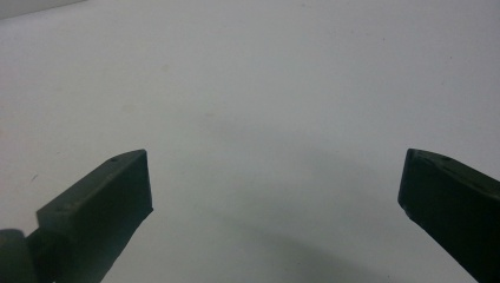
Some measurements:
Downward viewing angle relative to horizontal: 61°
